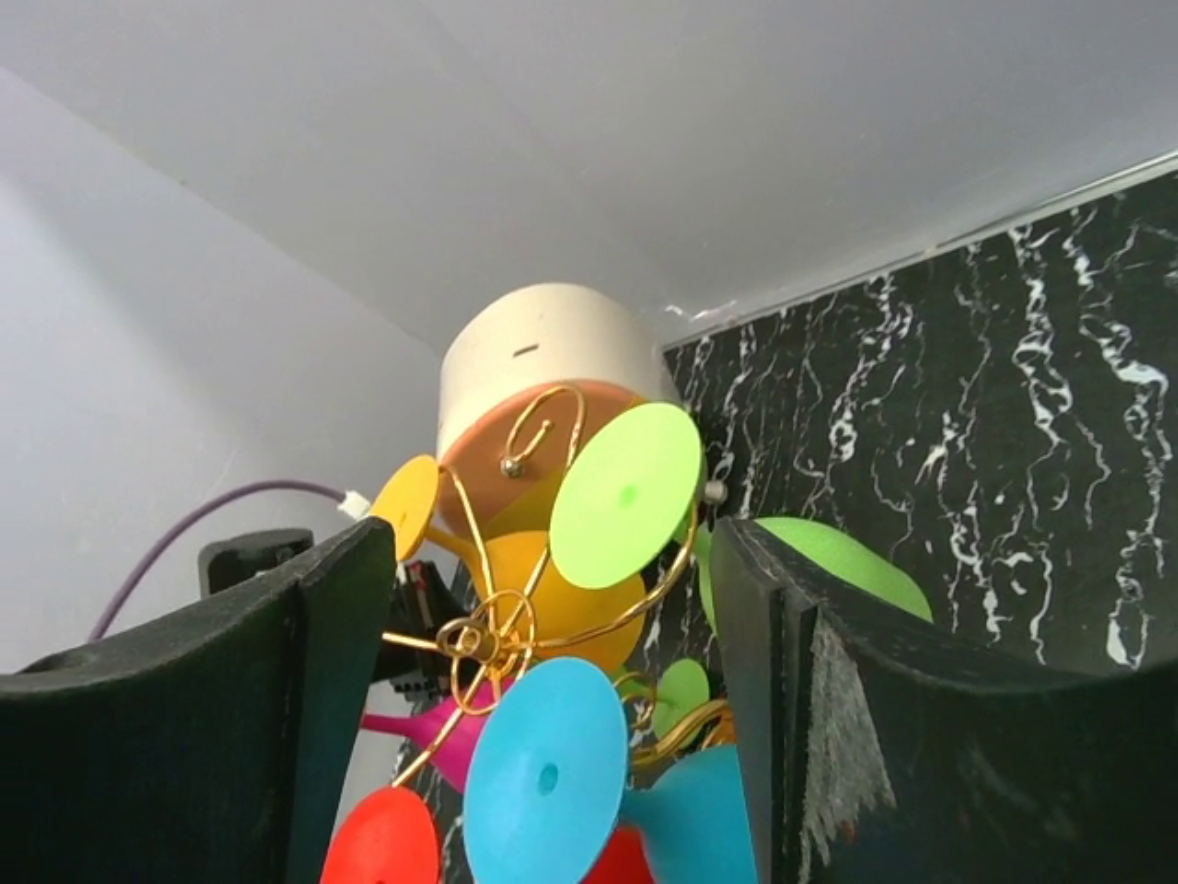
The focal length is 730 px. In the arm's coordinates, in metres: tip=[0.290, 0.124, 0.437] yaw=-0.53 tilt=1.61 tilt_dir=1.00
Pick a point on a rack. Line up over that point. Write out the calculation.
Rack: pixel (483, 636)
Going straight down, the gripper lands at: (1134, 866)
Offset right in the image ≈ -0.141 m
Offset up in the image ≈ 0.066 m
Image right, in the arm's axes = (cos(yaw), sin(yaw)) = (cos(-0.53), sin(-0.53)) = (0.863, -0.506)
Image up, in the arm's axes = (-sin(yaw), cos(yaw)) = (0.506, 0.863)
Move = offset right × image right + offset up × image up = -0.141 × (0.863, -0.506) + 0.066 × (0.506, 0.863) = (-0.088, 0.128) m
New position = tip + move = (0.290, 0.124) + (-0.088, 0.128) = (0.202, 0.252) m
Distance to move = √((-0.088)² + 0.128²) = 0.155 m
Lined up to begin with (within 0.02 m)? 0.155 ≥ 0.02, so no
